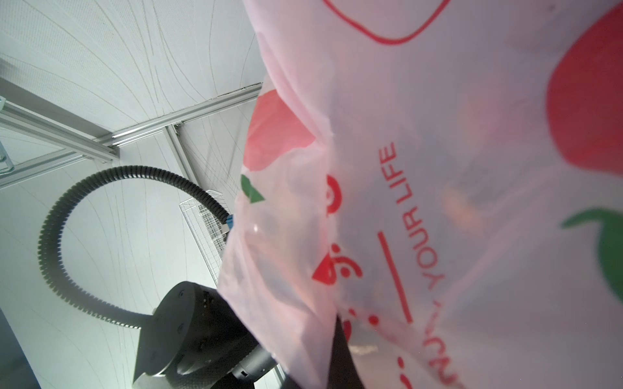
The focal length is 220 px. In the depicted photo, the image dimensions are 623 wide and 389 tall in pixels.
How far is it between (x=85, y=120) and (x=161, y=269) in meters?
0.41

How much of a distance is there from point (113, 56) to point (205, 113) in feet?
0.92

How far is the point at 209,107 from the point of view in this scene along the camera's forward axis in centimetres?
70.6

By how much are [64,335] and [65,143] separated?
0.47 m

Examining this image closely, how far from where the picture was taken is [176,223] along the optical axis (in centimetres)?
66.4

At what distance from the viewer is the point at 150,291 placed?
630 millimetres

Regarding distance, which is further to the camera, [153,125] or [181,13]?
[153,125]

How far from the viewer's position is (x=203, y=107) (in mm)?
699

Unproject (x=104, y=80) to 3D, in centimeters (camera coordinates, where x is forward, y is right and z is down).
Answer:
(46.6, -46.4, -21.7)

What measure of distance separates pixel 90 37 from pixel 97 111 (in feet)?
0.73

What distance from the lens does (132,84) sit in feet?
1.66

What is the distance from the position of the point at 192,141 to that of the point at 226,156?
113 mm

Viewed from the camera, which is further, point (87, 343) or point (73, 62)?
point (87, 343)

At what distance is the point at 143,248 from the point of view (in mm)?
638

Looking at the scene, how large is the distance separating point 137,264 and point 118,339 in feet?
0.61

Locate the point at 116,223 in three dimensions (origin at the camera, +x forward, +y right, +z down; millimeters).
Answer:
(630, -592, 95)

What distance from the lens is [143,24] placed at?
1.316 feet

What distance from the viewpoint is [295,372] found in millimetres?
63

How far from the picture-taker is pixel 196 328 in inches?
5.79

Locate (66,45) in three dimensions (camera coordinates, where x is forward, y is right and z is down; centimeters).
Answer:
(37.3, -43.7, -23.0)

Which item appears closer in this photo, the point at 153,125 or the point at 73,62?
the point at 73,62
